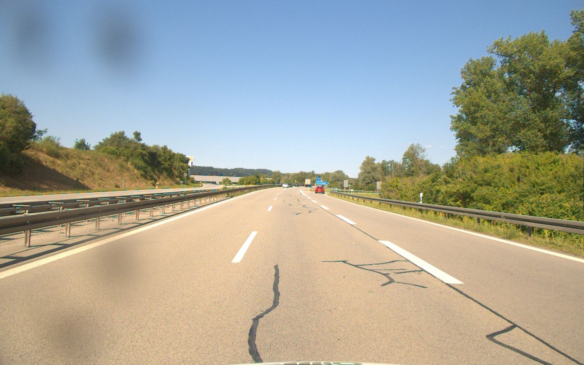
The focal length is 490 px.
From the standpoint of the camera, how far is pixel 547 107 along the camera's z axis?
79344 mm

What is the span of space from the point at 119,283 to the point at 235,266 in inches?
88.7

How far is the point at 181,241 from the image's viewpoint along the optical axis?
1273 centimetres

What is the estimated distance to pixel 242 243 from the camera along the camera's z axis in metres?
12.6

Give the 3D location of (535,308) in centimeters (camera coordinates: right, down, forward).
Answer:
(299, 155, 616)

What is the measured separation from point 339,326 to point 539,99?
278 ft

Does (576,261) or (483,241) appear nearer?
(576,261)

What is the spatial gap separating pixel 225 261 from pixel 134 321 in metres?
4.21

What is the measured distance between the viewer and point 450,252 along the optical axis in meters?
11.5

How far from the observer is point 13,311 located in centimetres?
575

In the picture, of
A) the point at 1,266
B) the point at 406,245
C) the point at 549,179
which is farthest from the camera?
the point at 549,179

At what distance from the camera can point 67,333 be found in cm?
497

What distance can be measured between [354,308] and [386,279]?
2.03 metres

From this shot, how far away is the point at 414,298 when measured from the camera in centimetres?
679

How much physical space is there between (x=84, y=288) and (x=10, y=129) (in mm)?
44956

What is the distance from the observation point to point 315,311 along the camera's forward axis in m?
5.97

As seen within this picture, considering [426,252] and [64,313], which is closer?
[64,313]

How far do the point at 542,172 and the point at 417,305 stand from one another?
39.4 metres

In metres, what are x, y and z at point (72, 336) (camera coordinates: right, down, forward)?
(-2.24, 1.49, 4.89)

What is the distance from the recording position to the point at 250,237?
13.9 metres

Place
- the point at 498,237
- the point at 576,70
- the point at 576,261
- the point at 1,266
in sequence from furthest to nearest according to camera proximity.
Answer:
the point at 576,70 → the point at 498,237 → the point at 576,261 → the point at 1,266

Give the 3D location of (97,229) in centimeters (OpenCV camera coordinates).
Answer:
(-600, 142, 1475)
